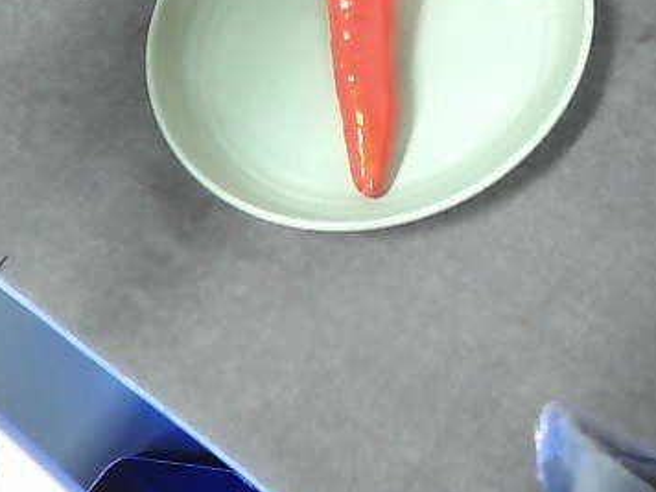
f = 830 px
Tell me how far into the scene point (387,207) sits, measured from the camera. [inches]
14.1
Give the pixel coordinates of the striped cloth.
Striped cloth not visible.
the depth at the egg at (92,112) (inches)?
Can't see any egg.
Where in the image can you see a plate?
(496,34)
